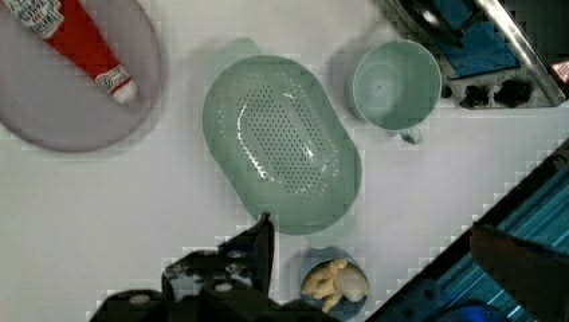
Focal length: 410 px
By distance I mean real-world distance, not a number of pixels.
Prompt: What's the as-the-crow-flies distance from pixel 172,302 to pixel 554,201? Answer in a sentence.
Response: Measured point to point, pixel 172,302 and pixel 554,201 are 620 mm apart.

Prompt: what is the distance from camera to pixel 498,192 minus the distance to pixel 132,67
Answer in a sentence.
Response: The depth offset of pixel 498,192 relative to pixel 132,67 is 103 mm.

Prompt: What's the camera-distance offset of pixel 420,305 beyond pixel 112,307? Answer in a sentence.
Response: The distance from the camera to pixel 420,305 minus the distance to pixel 112,307 comes out to 491 mm.

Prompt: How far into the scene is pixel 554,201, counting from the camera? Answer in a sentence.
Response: Along the camera's viewing axis, pixel 554,201 is 577 mm out.

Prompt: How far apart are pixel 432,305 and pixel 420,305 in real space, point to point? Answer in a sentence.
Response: The real-world distance between pixel 432,305 and pixel 420,305 is approximately 16 mm.

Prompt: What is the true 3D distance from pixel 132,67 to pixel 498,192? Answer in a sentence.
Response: Pixel 132,67 and pixel 498,192 are 511 mm apart.

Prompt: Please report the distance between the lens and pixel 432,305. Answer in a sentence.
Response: Pixel 432,305 lies at roughly 580 mm from the camera.

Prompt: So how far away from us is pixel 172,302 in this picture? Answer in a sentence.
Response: Pixel 172,302 appears at a camera distance of 100 mm.

